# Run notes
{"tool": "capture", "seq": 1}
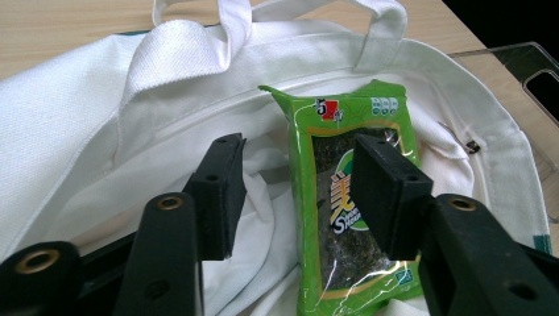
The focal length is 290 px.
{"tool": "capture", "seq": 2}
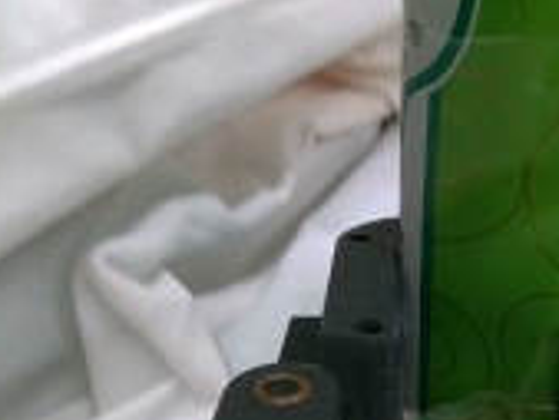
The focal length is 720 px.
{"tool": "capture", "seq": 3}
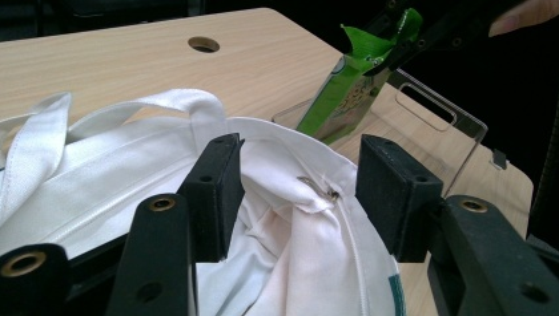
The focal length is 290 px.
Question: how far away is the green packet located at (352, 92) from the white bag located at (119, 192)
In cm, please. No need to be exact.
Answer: 19

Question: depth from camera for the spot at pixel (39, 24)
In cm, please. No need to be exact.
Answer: 94

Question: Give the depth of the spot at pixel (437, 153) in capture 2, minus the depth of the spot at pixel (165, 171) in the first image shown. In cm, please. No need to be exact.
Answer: -7

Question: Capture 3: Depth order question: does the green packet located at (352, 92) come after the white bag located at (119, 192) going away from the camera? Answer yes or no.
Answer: Yes.

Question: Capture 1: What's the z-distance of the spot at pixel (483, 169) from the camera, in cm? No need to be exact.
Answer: 20

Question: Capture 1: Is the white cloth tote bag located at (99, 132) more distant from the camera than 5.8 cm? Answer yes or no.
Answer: Yes.

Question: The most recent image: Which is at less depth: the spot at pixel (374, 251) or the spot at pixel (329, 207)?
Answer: spot at pixel (374, 251)

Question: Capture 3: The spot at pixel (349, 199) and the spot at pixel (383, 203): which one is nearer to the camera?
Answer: spot at pixel (383, 203)

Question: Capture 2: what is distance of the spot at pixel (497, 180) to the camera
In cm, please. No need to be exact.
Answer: 7

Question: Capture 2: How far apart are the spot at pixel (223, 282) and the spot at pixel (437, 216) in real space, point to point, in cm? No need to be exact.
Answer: 12

